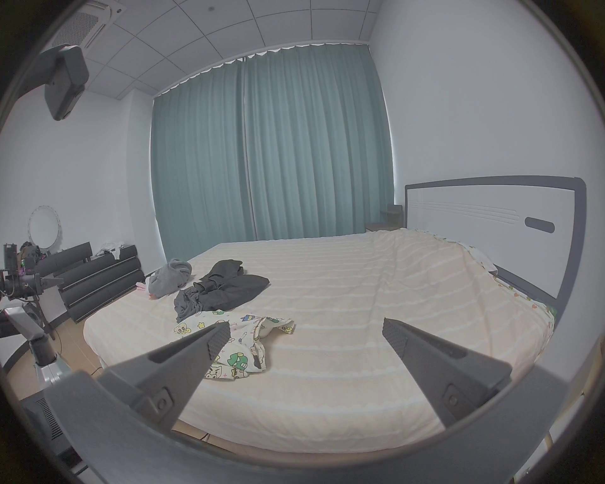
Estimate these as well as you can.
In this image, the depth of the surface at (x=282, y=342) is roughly 0.39 m.
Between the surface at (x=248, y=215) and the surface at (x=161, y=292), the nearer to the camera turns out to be the surface at (x=161, y=292).
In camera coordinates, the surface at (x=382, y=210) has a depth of 1.80 m.
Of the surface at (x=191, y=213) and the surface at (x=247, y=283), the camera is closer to the surface at (x=247, y=283).
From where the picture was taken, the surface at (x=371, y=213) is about 1.82 m away.
